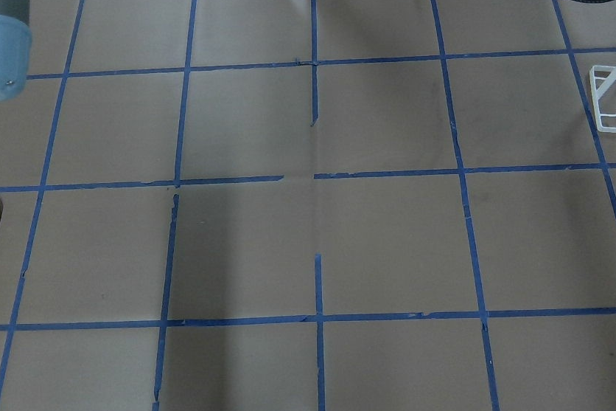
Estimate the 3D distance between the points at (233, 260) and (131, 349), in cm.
20.2
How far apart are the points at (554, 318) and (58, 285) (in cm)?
77.4
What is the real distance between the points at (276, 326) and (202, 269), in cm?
15.3
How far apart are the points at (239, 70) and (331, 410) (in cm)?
61.9
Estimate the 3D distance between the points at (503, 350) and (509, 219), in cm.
20.8
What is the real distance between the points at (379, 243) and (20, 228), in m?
0.605
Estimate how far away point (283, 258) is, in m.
0.828
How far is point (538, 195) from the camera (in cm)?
84.9
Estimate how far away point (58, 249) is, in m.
0.859
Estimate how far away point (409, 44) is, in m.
0.987
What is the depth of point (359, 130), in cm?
91.5
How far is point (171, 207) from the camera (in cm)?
87.2
